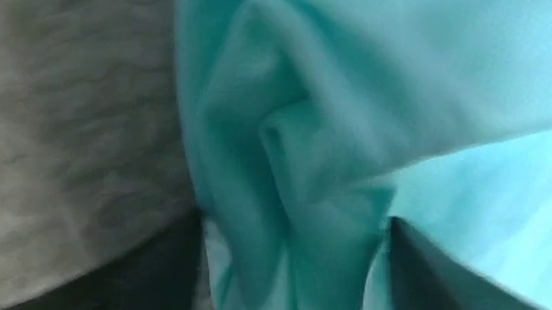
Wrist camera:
Prompt: Can you confirm the teal cloth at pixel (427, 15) lies to the right of the end effector?
Response: yes

Prompt: How far does the arm still need to advance before the fingertips are even with the teal cloth? (Unit: cm) A rough figure will do.
Response: 3 cm along the approach axis.

